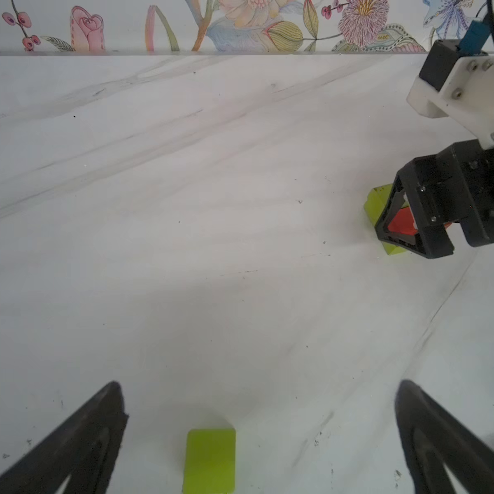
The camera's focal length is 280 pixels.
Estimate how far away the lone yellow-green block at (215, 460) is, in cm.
16.5
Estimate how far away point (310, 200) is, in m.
0.310
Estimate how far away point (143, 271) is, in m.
0.250
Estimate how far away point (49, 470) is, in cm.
6.4
